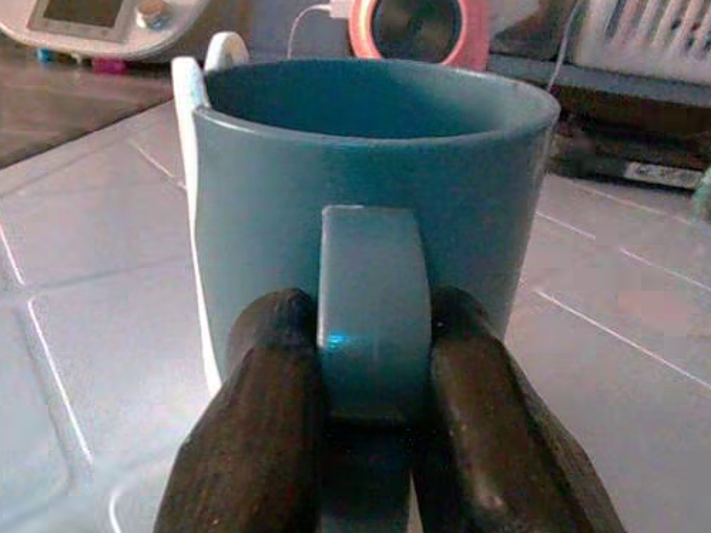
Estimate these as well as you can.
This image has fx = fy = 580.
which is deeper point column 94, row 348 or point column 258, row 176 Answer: Point column 94, row 348 is further.
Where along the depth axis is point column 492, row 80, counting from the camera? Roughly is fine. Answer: 151 mm from the camera.
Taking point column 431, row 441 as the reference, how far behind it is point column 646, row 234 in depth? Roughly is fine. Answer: My estimate is 296 mm.
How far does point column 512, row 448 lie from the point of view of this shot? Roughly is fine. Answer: Depth: 61 mm.
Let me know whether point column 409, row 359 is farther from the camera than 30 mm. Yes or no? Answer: yes
